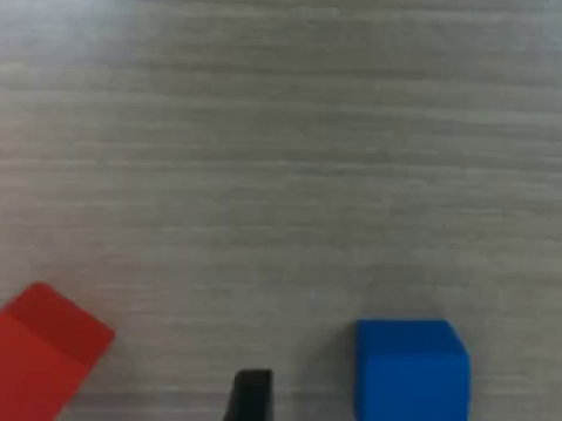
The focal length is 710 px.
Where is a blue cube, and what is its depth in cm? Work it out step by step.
Pixel: (411, 372)
Edges: (356, 369), (471, 369)
Apparent size = 471 − 356 = 115 px
Physical size ≈ 2.8 cm
Distance = focal length × physical size / apparent size = 710 × 2.8 / 115 = 17.3 cm
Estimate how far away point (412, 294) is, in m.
0.199
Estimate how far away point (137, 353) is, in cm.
19.6
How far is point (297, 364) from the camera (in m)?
0.198
